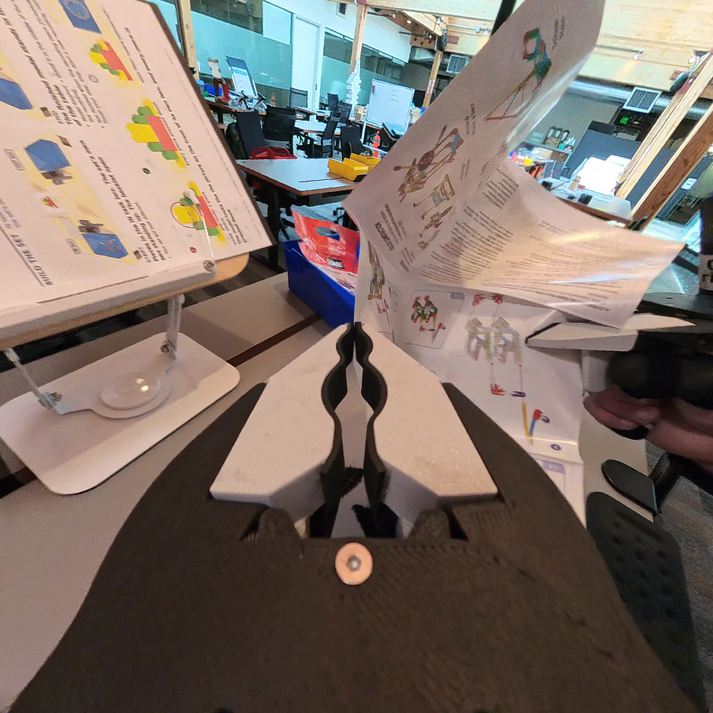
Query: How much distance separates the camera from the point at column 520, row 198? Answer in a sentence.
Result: Looking through the camera, the point at column 520, row 198 is about 22.7 centimeters away.
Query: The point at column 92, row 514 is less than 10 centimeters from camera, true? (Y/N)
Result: N
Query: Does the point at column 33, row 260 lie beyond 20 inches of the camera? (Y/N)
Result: N
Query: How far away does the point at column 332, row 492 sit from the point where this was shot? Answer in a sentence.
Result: In camera coordinates, the point at column 332, row 492 has a depth of 7.5 centimeters.
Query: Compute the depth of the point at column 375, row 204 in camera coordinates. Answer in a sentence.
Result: The distance from the camera to the point at column 375, row 204 is 18.0 centimeters.
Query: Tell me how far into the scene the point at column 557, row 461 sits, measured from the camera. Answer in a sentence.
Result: Seen from the camera, the point at column 557, row 461 lies at a depth of 22.1 centimeters.
